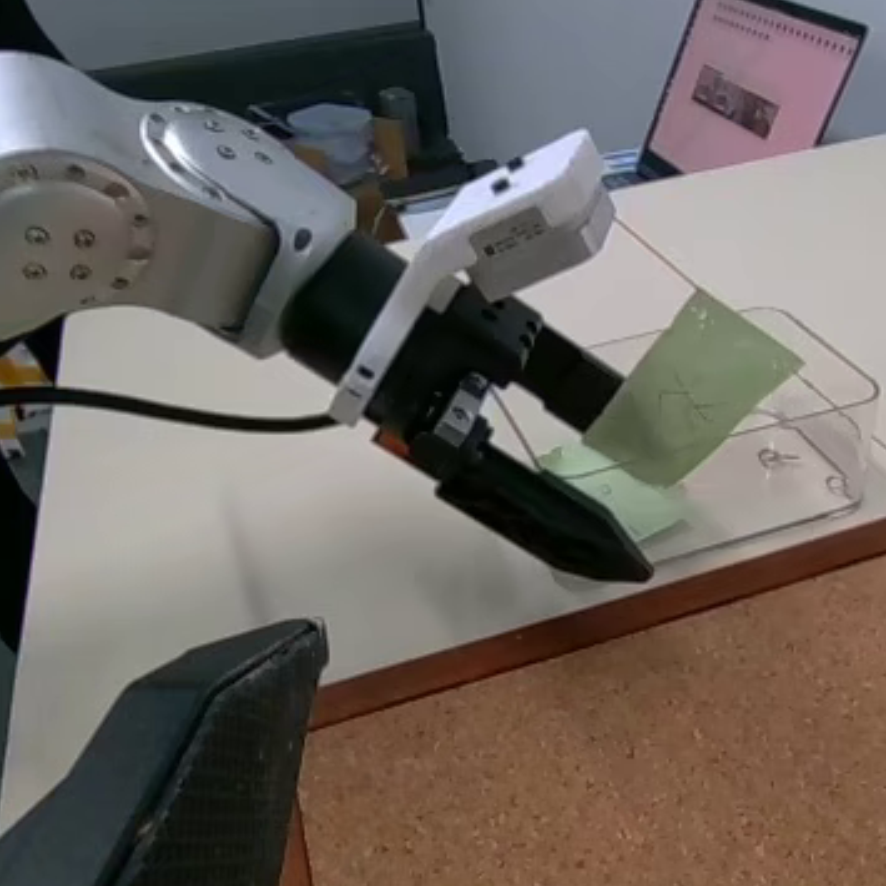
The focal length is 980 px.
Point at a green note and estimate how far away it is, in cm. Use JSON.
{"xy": [715, 365], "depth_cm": 34.3}
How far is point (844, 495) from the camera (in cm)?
41.5
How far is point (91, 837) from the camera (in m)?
0.061
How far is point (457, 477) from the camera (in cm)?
32.3
